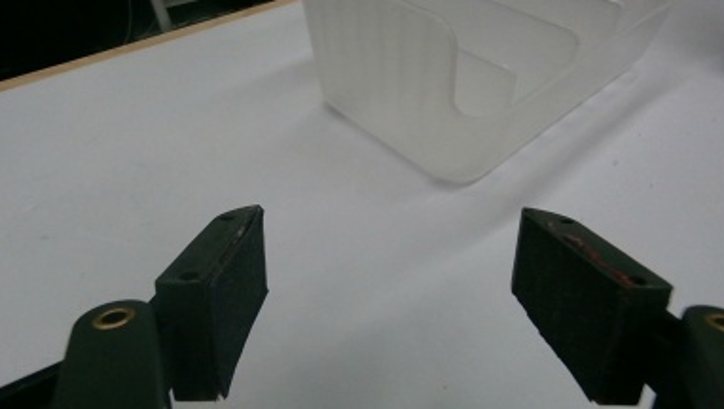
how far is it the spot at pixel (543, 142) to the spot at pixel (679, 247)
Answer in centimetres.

9.0 centimeters.

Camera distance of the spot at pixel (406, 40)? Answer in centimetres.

18.6 centimeters.

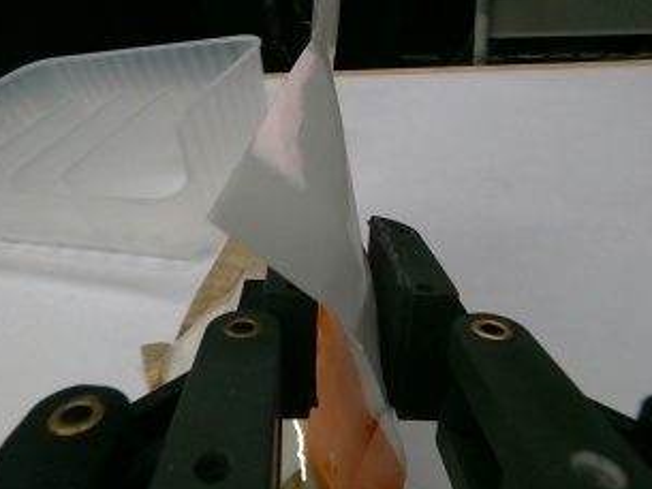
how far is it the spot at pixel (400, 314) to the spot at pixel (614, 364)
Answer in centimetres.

16.3 centimeters.

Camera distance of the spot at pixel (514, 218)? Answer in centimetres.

27.1 centimeters.

